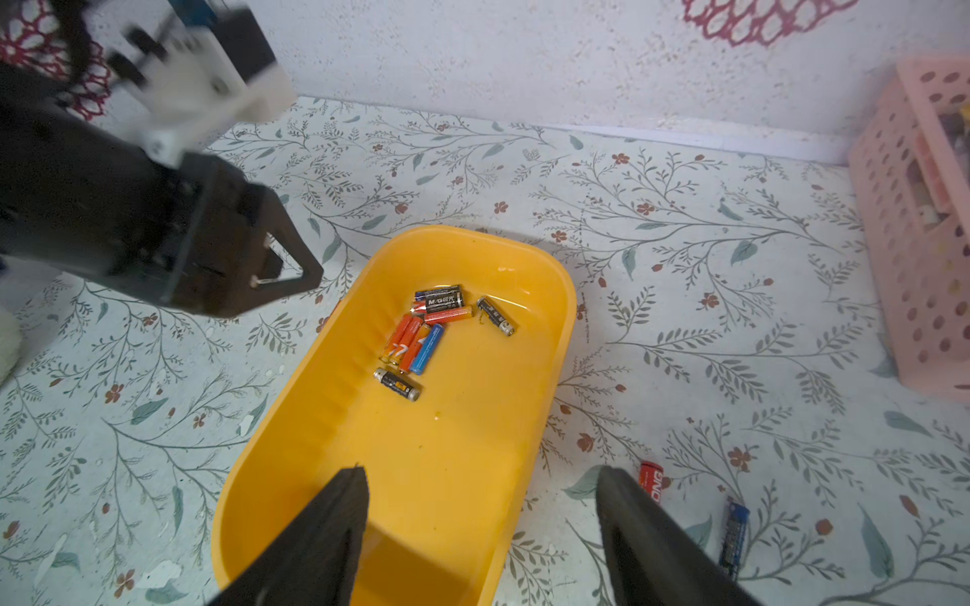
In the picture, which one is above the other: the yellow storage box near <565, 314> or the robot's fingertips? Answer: the yellow storage box near <565, 314>
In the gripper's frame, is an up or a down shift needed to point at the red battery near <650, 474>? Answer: down
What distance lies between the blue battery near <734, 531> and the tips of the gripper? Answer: 7.7 in
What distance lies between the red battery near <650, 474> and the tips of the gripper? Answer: 6.7 in
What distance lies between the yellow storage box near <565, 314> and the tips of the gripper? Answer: 6.2 in
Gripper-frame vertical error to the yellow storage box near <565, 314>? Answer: down 1.1 in
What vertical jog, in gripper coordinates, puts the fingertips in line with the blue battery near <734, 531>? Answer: down 4.5 in
